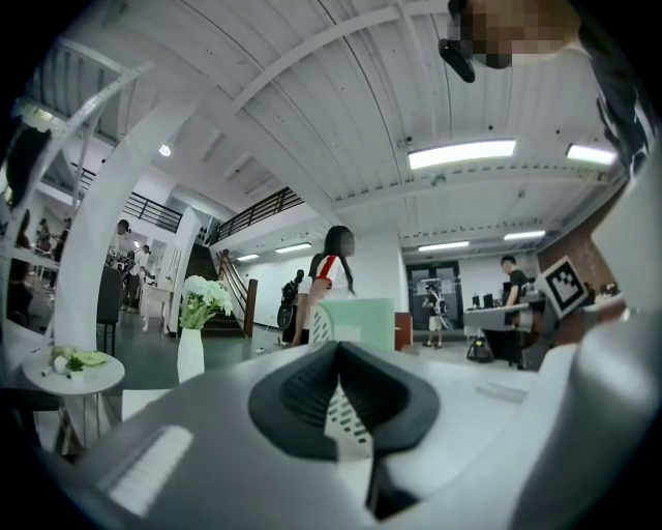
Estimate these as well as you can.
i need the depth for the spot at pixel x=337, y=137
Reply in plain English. Seen from the camera, the spot at pixel x=337, y=137 lies at a depth of 1.480 m.
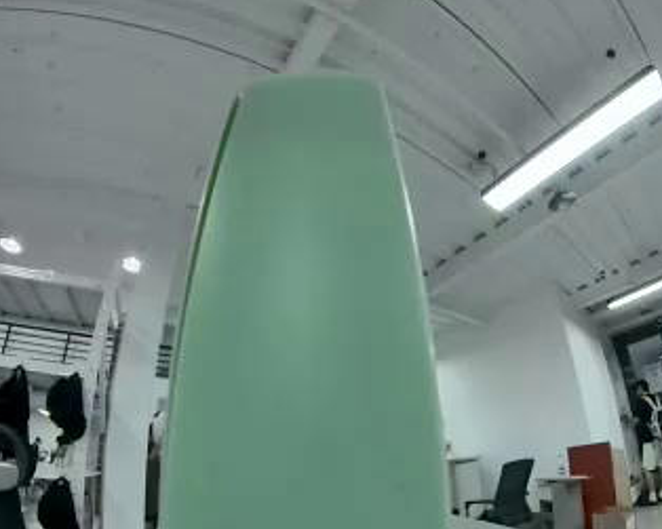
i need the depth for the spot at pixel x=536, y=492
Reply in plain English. Seen from the camera, the spot at pixel x=536, y=492 lies at a depth of 2.174 m.
